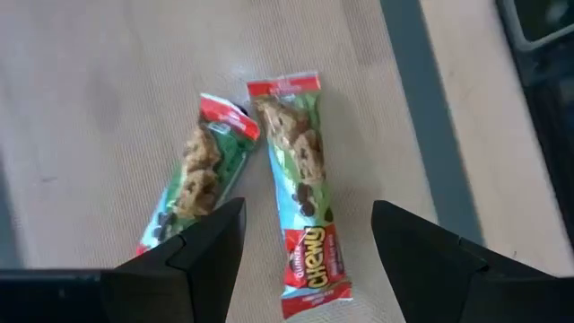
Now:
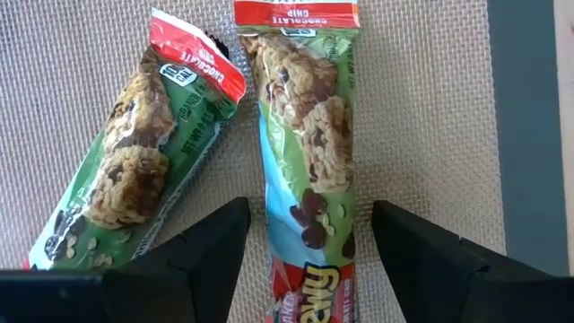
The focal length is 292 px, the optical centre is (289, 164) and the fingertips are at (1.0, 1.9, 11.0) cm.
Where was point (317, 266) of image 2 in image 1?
[311, 227]
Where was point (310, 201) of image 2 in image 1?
[302, 190]
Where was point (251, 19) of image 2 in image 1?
[257, 91]
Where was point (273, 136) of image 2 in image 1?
[277, 156]
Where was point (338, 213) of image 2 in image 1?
[319, 195]
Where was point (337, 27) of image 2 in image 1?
[307, 91]
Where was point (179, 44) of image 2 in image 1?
[218, 110]
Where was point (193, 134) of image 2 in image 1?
[231, 160]
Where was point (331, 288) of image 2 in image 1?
[321, 240]
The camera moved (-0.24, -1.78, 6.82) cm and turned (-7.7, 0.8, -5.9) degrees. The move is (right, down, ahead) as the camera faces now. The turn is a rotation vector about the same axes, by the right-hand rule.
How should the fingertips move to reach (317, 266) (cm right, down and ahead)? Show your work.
In image 1: (311, 227)
Lens distortion: small
With the camera's turn undone = (311, 227) rotated by (7.7, -0.8, 5.9) degrees = (302, 189)
Parallax in y = 189 - 266 = -77 px
Pixels from centre = 189 - 164 = 25 px
Depth = (focal length · move down - pixels from centre · move ahead) / parallax = (292 · (-1.78) - 25 · 6.82) / (-77) = (-519.76 - 170.5) / (-77) = -690.26 / (-77) = 9.0 cm
Right of the camera = (x - centre x) · depth / focal length = (317 - 289) · 9.0 / 292 = 0.9 cm
Down from the camera = (y - centre y) · depth / focal length = (266 - 164) · 9.0 / 292 = 3.1 cm
Offset = (right, down, depth) - fingertips = (0.9, 3.1, 9.0) - (1.0, 1.9, 11.0) = (-0.1, 1.2, -2.0) cm
Between the fingers? yes
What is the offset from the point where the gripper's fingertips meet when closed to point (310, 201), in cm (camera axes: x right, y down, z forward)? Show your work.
In image 1: (302, 190)
Lens distortion: small
With the camera's turn undone = (302, 190) rotated by (7.7, -0.8, 5.9) degrees = (297, 152)
Parallax in y = 152 - 201 = -49 px
Pixels from centre = 152 - 164 = -12 px
Depth = (focal length · move down - pixels from centre · move ahead) / parallax = (292 · (-1.78) - (-12) · 6.82) / (-49) = (-519.76 - (-81.84)) / (-49) = -437.92 / (-49) = 8.9 cm
Right of the camera = (x - centre x) · depth / focal length = (310 - 289) · 8.9 / 292 = 0.6 cm
Down from the camera = (y - centre y) · depth / focal length = (201 - 164) · 8.9 / 292 = 1.1 cm
Offset = (right, down, depth) - fingertips = (0.6, 1.1, 8.9) - (1.0, 1.9, 11.0) = (-0.4, -0.8, -2.1) cm
Between the fingers? maybe
